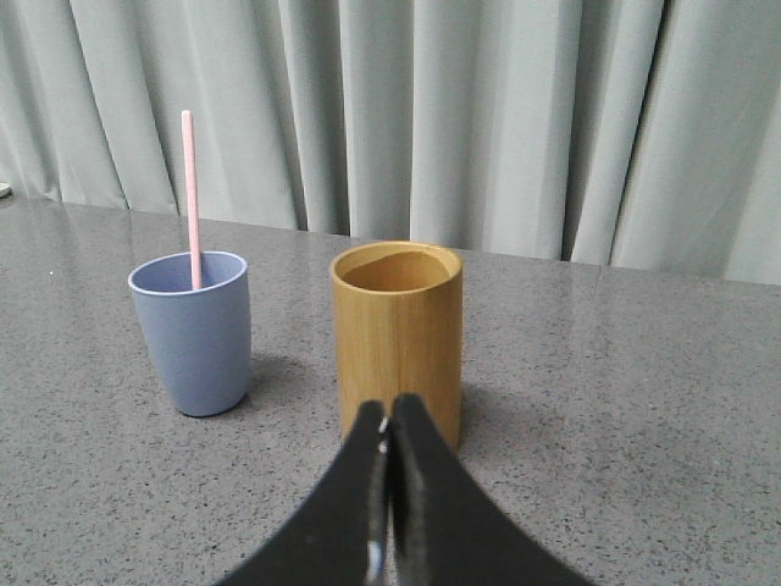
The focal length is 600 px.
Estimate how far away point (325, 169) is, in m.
0.795
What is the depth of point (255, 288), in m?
0.648
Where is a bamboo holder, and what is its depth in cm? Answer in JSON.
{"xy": [410, 280], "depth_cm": 39.9}
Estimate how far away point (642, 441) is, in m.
0.404
